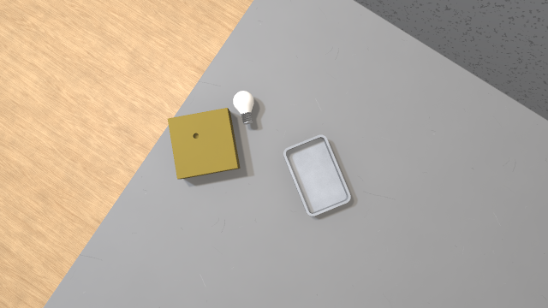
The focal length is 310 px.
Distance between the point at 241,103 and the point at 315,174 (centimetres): 12.0
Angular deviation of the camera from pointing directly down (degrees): 4
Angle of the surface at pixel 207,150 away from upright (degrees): 90
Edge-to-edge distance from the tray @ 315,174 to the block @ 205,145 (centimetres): 5.4
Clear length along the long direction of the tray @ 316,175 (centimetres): 7.9
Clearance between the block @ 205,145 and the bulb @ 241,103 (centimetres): 0.7
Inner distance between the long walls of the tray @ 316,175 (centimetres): 4.9
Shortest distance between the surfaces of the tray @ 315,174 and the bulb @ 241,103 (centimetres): 5.0
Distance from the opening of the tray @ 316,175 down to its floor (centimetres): 1.0
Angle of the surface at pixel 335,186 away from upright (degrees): 90
